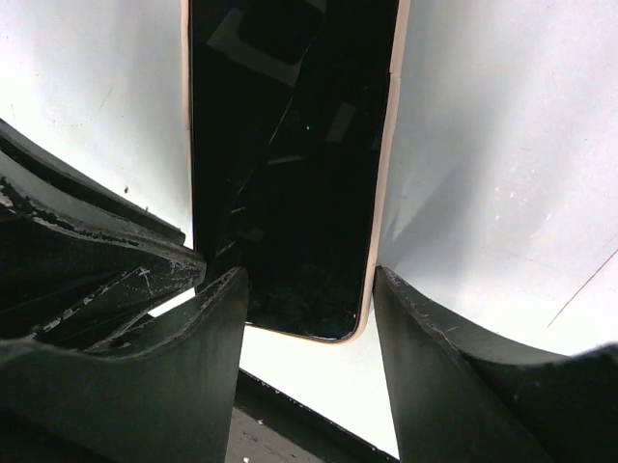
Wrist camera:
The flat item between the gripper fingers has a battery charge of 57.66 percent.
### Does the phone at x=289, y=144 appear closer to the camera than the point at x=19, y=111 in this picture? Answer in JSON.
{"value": true}

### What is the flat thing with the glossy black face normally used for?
It looks like a phone, which is normally used for making calls, sending messages and running apps.

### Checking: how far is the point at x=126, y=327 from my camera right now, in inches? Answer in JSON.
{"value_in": 5.3}

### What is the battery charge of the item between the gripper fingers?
Its battery charge is 57.66 percent.

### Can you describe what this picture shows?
Two dark gripper fingers are at the lower edge of what looks like a phone with a glossy black face and a pale edge, on a scuffed white surface, with a shiny black object to the left.

